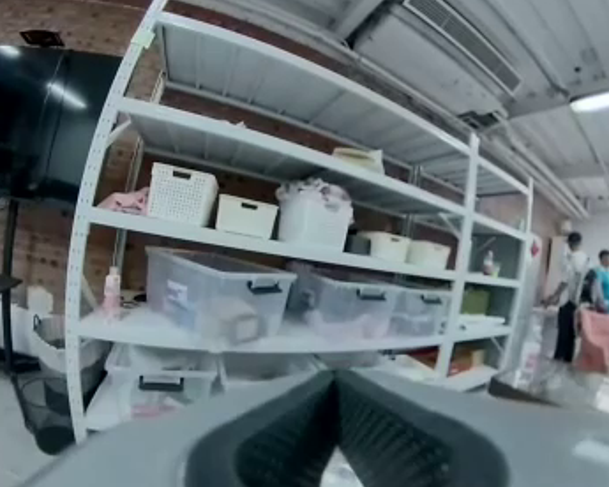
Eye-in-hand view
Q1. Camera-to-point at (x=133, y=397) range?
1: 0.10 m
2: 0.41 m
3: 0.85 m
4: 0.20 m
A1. 3

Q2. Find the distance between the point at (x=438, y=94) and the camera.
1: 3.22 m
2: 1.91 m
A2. 2

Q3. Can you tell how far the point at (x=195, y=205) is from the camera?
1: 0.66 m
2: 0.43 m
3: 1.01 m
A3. 3

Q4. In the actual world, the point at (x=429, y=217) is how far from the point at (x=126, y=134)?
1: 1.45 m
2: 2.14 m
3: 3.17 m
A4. 2

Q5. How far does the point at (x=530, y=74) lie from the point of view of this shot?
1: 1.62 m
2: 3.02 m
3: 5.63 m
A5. 1

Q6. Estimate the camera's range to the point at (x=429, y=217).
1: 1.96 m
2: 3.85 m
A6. 1

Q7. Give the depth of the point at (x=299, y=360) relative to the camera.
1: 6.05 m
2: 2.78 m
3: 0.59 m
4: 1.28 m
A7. 4

